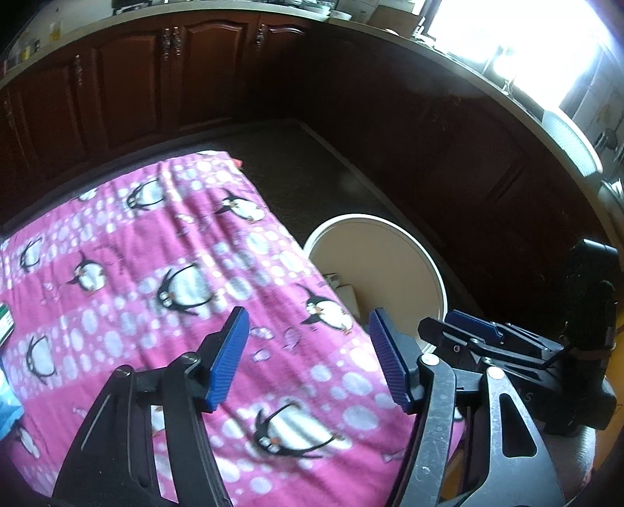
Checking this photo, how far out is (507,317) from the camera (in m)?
0.786

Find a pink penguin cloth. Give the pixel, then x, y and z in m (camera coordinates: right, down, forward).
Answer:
(156, 254), at (-0.145, -0.002, 0.197)

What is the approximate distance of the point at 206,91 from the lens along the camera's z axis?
87.7 centimetres

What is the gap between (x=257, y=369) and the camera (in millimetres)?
165

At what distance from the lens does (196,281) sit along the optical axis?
194mm

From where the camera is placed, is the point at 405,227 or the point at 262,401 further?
the point at 405,227

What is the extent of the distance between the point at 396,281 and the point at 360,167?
0.883 meters

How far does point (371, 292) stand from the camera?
55.8cm

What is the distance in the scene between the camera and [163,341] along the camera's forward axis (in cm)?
15.9

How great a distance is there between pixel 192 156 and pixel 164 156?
997 mm

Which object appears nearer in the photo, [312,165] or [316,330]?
[316,330]

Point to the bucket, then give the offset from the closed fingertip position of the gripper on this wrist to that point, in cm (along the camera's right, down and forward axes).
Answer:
(390, 257), offset (16.7, -3.0, 34.3)

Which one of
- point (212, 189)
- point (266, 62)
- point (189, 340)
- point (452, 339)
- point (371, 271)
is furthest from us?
point (266, 62)

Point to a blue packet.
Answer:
(8,410)

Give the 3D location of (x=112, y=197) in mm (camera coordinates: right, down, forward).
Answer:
(-240, -72, 215)

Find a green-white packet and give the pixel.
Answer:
[6, 324]

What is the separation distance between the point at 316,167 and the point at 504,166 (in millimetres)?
913

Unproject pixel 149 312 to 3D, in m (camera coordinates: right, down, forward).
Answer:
(-0.135, 0.048, 0.168)

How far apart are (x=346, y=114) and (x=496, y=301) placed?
3.833ft

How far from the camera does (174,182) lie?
24.7 cm

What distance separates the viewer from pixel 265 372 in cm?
16.4
